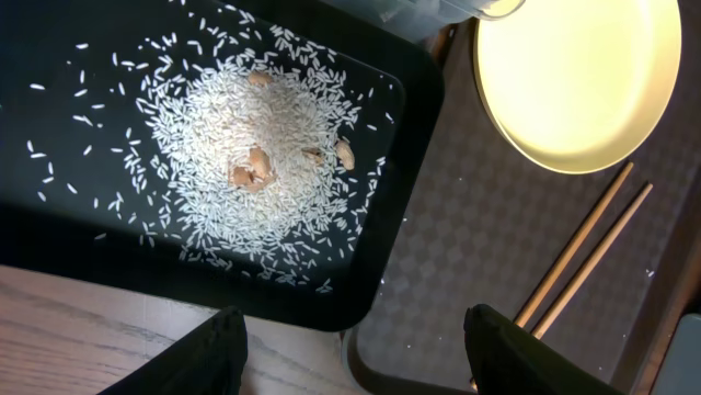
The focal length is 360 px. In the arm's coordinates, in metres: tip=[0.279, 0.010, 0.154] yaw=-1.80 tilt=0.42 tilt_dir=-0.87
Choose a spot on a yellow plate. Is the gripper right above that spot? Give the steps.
Yellow plate: pixel (577, 58)
Spot straight below the gripper: (292, 218)
Error right in the picture ~ 0.229 m
Error up in the picture ~ 0.125 m
Picture right, in the arm's axes = (cos(yaw), sin(yaw)) = (cos(-1.80), sin(-1.80)) = (-0.227, -0.974)
Picture up, in the arm's axes = (-sin(yaw), cos(yaw)) = (0.974, -0.227)
Move = error right * picture right + error up * picture up = 0.229 * (-0.227, -0.974) + 0.125 * (0.974, -0.227) = (0.070, -0.251) m
New position = tip + move = (0.279, 0.010) + (0.070, -0.251) = (0.349, -0.241) m
Distance to move = sqrt(0.070**2 + (-0.251)**2) = 0.261 m
Lined up (within 0.02 m)? 0.261 >= 0.02, so no
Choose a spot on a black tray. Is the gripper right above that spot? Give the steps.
Black tray: pixel (49, 246)
Spot straight below the gripper: (292, 218)
Error right in the picture ~ -0.144 m
Error up in the picture ~ -0.010 m
Picture right, in the arm's axes = (cos(yaw), sin(yaw)) = (cos(-1.80), sin(-1.80)) = (-0.227, -0.974)
Picture up, in the arm's axes = (-sin(yaw), cos(yaw)) = (0.974, -0.227)
Move = error right * picture right + error up * picture up = -0.144 * (-0.227, -0.974) + (-0.010) * (0.974, -0.227) = (0.023, 0.143) m
New position = tip + move = (0.279, 0.010) + (0.023, 0.143) = (0.302, 0.153) m
Distance to move = sqrt(0.023**2 + 0.143**2) = 0.145 m
Lined up (within 0.02 m)? 0.145 >= 0.02, so no
